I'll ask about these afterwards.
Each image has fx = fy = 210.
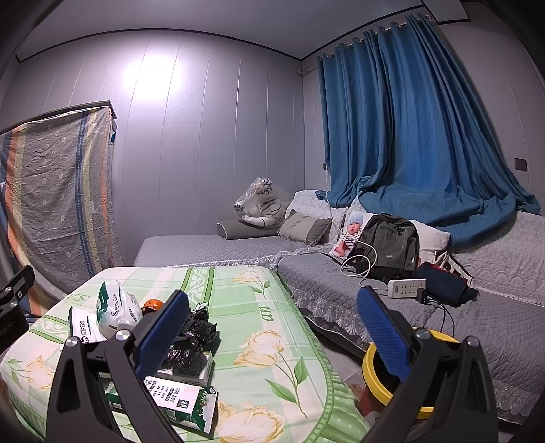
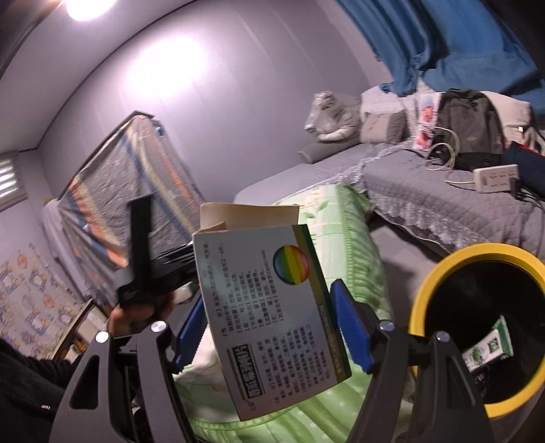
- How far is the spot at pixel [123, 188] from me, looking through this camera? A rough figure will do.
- Roughly 5 ft
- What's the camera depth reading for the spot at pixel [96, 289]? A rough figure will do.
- Roughly 6 ft
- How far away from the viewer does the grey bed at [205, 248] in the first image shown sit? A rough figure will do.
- Roughly 5 ft
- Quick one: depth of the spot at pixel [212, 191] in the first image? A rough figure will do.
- Roughly 7 ft
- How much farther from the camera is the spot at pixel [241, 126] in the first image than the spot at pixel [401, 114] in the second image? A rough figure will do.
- 3 ft
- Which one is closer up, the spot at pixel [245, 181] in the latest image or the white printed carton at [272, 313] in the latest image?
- The white printed carton at [272, 313] in the latest image
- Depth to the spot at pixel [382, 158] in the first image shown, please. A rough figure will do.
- Roughly 5 ft
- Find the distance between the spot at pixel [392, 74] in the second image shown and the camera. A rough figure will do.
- Roughly 4 ft
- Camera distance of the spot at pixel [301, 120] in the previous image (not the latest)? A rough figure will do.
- Roughly 8 ft
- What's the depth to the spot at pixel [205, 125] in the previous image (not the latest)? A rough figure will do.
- Roughly 6 ft
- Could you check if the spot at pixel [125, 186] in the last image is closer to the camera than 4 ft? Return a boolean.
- False
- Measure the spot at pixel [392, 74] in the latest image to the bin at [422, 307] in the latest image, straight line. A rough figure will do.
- Roughly 6 ft
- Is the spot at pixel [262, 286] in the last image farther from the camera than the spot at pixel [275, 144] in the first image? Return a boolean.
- False
